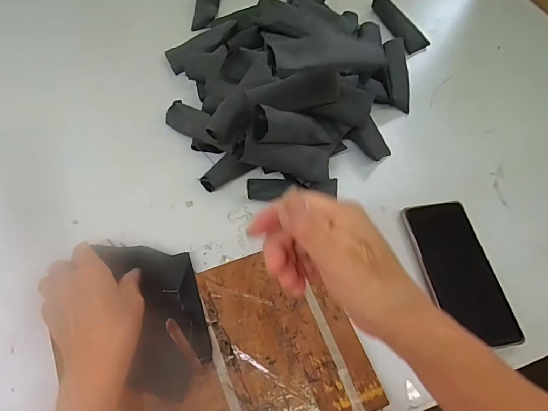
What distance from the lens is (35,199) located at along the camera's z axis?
1.349 ft

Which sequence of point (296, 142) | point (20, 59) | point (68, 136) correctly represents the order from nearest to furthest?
1. point (296, 142)
2. point (68, 136)
3. point (20, 59)

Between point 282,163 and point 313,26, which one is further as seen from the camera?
point 313,26

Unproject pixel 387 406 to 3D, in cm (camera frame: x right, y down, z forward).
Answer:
(10.5, 18.9, 37.4)

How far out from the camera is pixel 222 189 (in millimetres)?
448

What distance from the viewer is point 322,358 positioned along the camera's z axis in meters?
0.375

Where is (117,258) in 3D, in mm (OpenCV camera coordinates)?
(-158, 54, 376)

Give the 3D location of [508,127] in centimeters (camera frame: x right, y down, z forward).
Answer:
(31.1, -10.5, 55.6)

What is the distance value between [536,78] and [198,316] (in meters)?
0.588

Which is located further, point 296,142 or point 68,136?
point 68,136

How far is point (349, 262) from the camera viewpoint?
228 mm

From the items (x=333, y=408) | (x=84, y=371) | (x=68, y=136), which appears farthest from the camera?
(x=68, y=136)

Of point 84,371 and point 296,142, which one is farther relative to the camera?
point 296,142

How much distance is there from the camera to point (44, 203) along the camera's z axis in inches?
16.14

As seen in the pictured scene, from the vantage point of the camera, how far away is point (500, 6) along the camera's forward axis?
0.663 meters

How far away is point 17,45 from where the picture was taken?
0.540 metres

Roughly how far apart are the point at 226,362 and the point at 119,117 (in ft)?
1.068

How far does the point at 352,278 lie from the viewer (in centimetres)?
22.7

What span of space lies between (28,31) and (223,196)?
42.4 cm

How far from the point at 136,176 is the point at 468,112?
45.1 centimetres

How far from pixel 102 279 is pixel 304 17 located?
0.380 metres

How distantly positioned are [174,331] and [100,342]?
0.283 ft

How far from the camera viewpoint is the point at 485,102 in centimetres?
57.7
